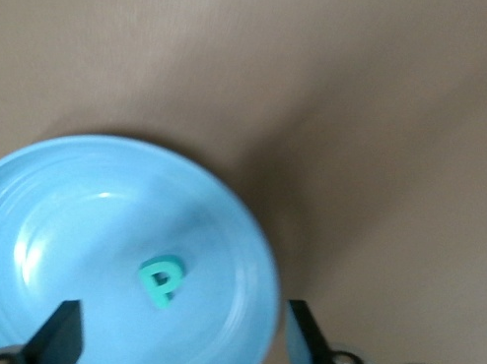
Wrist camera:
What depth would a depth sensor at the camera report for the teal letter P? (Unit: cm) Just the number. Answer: 23.3
